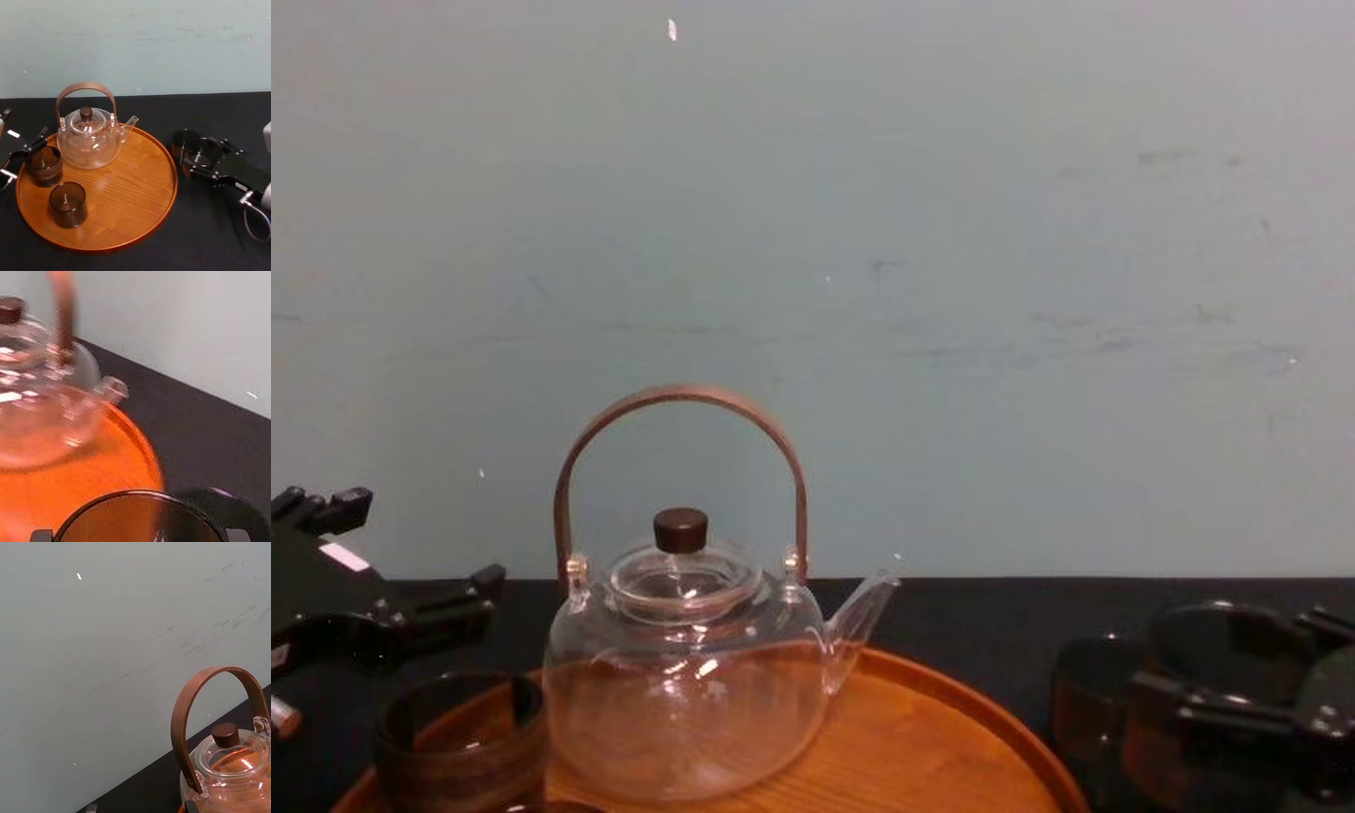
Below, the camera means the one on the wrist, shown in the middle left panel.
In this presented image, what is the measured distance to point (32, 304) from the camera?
67.4 centimetres

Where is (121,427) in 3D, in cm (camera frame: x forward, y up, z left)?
(42.5, -1.9, 1.3)

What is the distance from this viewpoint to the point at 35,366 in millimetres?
344

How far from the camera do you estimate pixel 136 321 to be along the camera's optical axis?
0.553 metres

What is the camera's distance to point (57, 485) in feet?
1.166

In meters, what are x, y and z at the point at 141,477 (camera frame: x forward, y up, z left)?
(0.369, -0.057, -0.004)

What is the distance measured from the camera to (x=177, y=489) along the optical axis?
1.199ft

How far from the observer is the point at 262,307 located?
1.452ft

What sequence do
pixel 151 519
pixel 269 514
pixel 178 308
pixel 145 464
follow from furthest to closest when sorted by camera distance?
1. pixel 178 308
2. pixel 145 464
3. pixel 269 514
4. pixel 151 519

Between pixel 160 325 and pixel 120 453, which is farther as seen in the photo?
pixel 160 325

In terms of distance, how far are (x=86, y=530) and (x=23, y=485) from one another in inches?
7.14

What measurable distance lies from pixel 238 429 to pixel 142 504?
276 mm

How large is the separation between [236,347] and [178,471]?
0.531ft

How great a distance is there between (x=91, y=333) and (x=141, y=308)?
3.87 inches

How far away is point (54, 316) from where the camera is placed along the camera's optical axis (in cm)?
65.0

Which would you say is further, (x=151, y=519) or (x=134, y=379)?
(x=134, y=379)

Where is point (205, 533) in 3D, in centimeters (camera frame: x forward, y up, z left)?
(18.1, -5.0, -2.7)

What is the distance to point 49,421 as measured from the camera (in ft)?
1.126

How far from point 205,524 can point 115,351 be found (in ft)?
1.417

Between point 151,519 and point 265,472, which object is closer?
point 151,519

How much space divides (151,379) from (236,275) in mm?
149

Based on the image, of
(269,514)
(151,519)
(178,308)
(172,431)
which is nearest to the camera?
(151,519)

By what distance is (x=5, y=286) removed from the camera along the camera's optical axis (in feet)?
2.309
